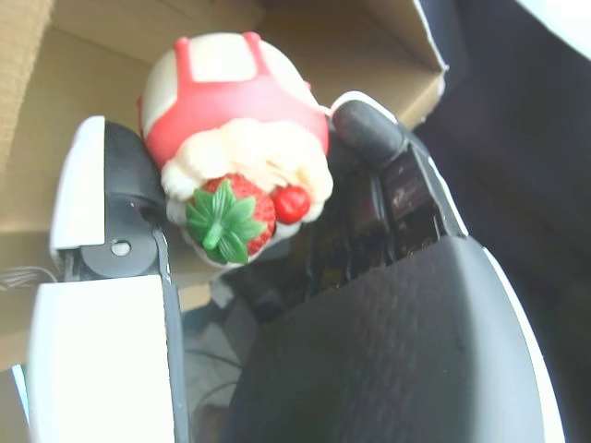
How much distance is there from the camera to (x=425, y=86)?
19.0cm
